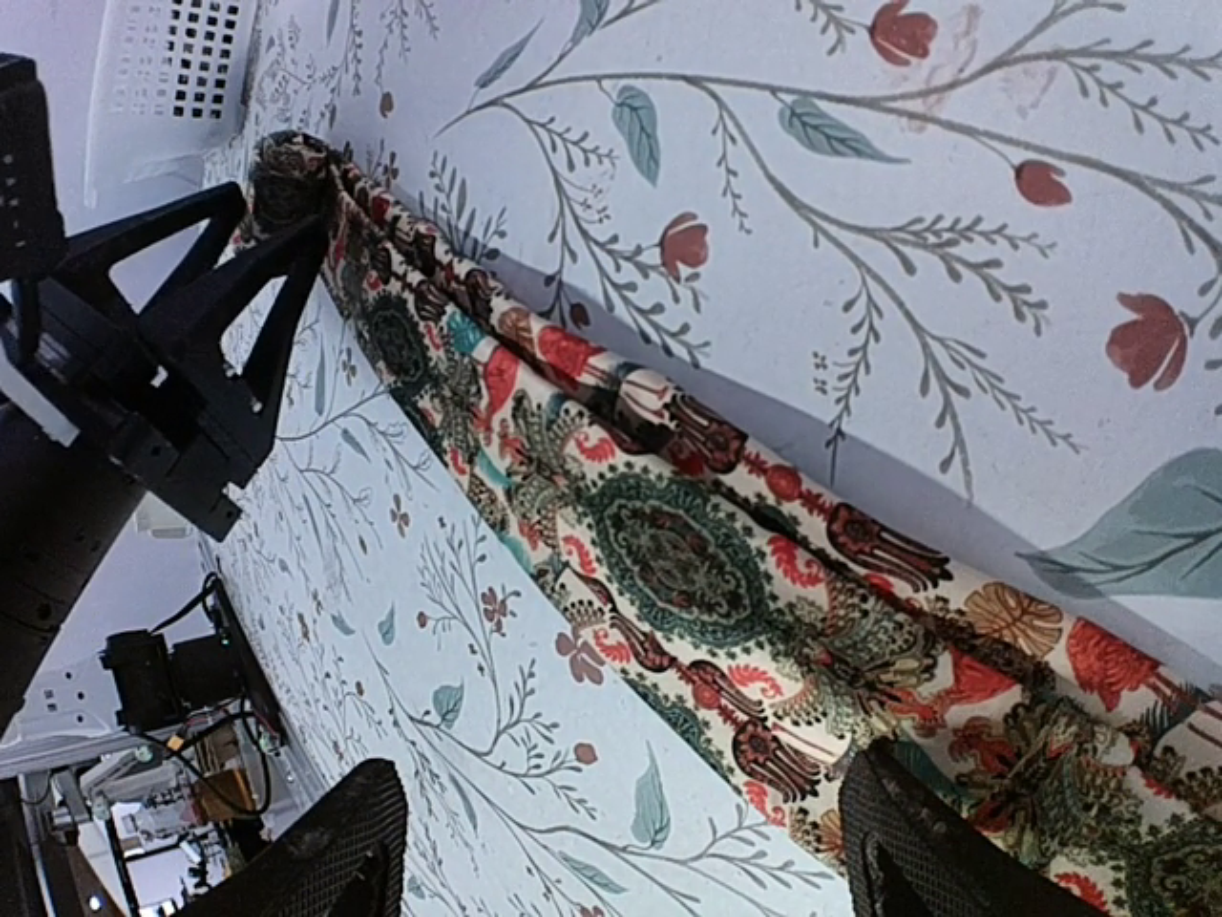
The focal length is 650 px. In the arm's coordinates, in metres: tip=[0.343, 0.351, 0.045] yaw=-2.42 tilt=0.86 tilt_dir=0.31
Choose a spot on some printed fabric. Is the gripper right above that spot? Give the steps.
Printed fabric: pixel (791, 631)
Going straight down, the gripper lands at: (720, 728)
Gap right in the picture ≈ 0.015 m
Gap up in the picture ≈ 0.024 m
Picture right, in the arm's axes = (cos(yaw), sin(yaw)) = (cos(-2.42), sin(-2.42)) = (-0.751, -0.661)
Picture up, in the arm's axes = (-sin(yaw), cos(yaw)) = (0.661, -0.751)
Move = gap right × picture right + gap up × picture up = 0.015 × (-0.751, -0.661) + 0.024 × (0.661, -0.751) = (0.005, -0.028) m
Goal = tip + move = (0.343, 0.351) + (0.005, -0.028) = (0.348, 0.323) m
Length of the move = √(0.005² + (-0.028)²) = 0.028 m
Lined up (within 0.02 m)? 0.028 ≥ 0.02, so no
